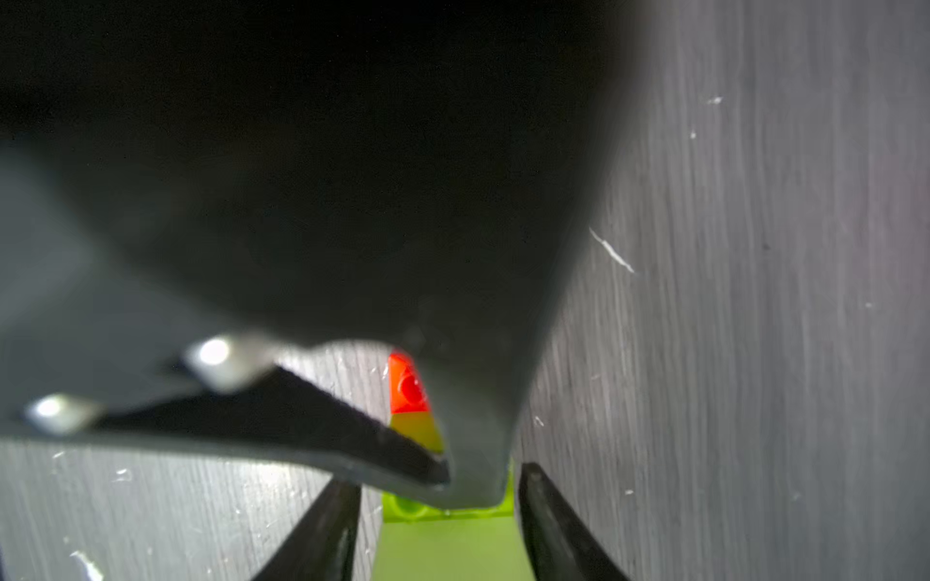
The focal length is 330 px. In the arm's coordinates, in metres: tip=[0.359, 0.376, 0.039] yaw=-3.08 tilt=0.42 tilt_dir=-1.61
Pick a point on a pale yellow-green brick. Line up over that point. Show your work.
Pale yellow-green brick: pixel (447, 547)
Spot straight below the gripper: (453, 478)
Offset right in the picture ≈ -0.003 m
Offset up in the picture ≈ 0.002 m
Picture right, in the arm's axes = (cos(yaw), sin(yaw)) = (cos(-3.08), sin(-3.08)) = (-0.998, -0.062)
Picture up, in the arm's axes = (-sin(yaw), cos(yaw)) = (0.062, -0.998)
Move = offset right × picture right + offset up × picture up = -0.003 × (-0.998, -0.062) + 0.002 × (0.062, -0.998) = (0.003, -0.002) m
Target = tip + move = (0.359, 0.376) + (0.003, -0.002) = (0.362, 0.374) m
Length of the move = √(0.003² + (-0.002)²) = 0.004 m
Lined up before moving (within 0.02 m)? 0.004 < 0.02, so yes
